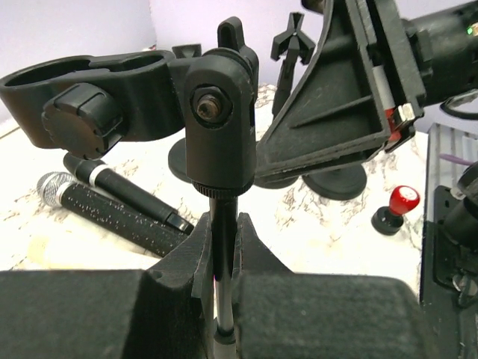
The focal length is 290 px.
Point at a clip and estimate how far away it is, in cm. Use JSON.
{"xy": [81, 93], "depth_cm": 7.1}
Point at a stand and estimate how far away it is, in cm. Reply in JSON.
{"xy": [220, 126], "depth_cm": 7.5}
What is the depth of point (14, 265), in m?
0.36
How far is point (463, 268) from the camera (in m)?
0.40
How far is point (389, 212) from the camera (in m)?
0.43
